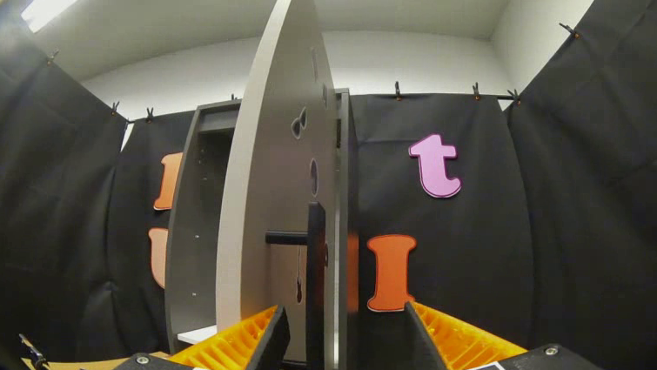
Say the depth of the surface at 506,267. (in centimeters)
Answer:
About 76.8 centimeters
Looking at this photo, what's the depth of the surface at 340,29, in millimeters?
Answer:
About 2405 millimeters
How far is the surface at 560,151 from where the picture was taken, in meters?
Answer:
About 0.714 meters
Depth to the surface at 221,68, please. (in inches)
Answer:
About 90.9 inches
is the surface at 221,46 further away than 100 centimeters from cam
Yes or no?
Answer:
Yes
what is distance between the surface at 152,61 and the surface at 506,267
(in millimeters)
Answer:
About 3751 millimeters
